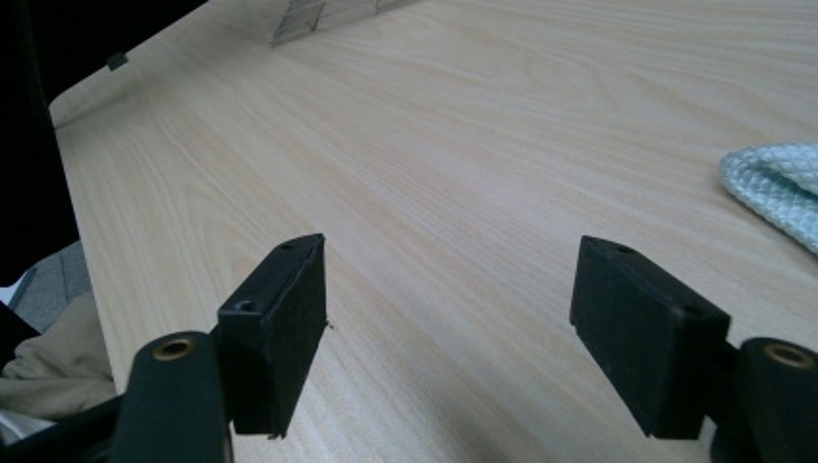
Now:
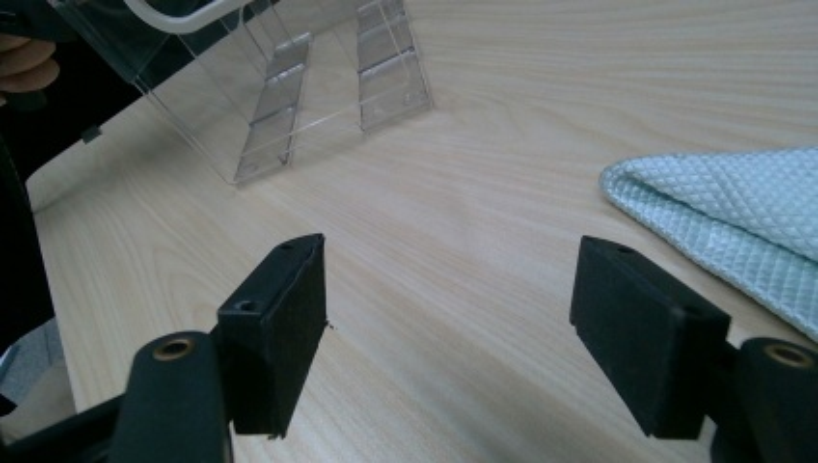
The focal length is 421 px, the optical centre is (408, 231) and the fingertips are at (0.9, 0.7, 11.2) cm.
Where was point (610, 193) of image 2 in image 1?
[733, 184]
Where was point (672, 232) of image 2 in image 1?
[814, 237]
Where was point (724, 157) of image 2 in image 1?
out of view
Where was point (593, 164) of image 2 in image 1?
[705, 147]
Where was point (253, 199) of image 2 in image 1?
[293, 145]
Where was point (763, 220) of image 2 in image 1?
out of view
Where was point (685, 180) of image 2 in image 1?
out of view
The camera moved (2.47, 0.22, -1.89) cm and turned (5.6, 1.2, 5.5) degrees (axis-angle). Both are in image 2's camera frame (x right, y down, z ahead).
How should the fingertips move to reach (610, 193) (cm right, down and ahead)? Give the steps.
Match in image 1: (733, 184)
Lens distortion: small
Corrected for the turn = (733, 184) rotated by (-5.6, -1.2, -5.5) degrees = (712, 196)
Shift in x = 712 − 610 = 102 px
Pixels from centre = 712 − 408 = 304 px
Depth = (focal length × move right − pixels from centre × move ahead) ÷ shift = (421 × 2.47 − 304 × (-1.89)) ÷ 102 = (1039.87 − (-574.56)) ÷ 102 = 1614.43 ÷ 102 = 15.8 cm
Right of the camera = (x − centre x) × depth ÷ focal length = (610 − 408) × 15.8 ÷ 421 = 7.6 cm
Down from the camera = (y − centre y) × depth ÷ focal length = (193 − 231) × 15.8 ÷ 421 = -1.4 cm
From the fingertips = (right, down, depth) − fingertips = (7.6, -1.4, 15.8) − (0.9, 0.7, 11.2) = (6.7, -2.1, 4.6) cm
Between the fingers? no
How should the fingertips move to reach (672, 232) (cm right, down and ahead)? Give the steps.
Match in image 1: (814, 237)
Lens distortion: small
Corrected for the turn = (814, 237) rotated by (-5.6, -1.2, -5.5) degrees = (799, 240)
Shift in x = 799 − 672 = 127 px
Pixels from centre = 799 − 408 = 391 px
Depth = (focal length × move right − pixels from centre × move ahead) ÷ shift = (421 × 2.47 − 391 × (-1.89)) ÷ 127 = (1039.87 − (-738.99)) ÷ 127 = 1778.86 ÷ 127 = 14.0 cm
Right of the camera = (x − centre x) × depth ÷ focal length = (672 − 408) × 14.0 ÷ 421 = 8.8 cm
Down from the camera = (y − centre y) × depth ÷ focal length = (232 − 231) × 14.0 ÷ 421 = 0.0 cm
From the fingertips = (right, down, depth) − fingertips = (8.8, 0.0, 14.0) − (0.9, 0.7, 11.2) = (7.9, -0.7, 2.8) cm
Between the fingers? no
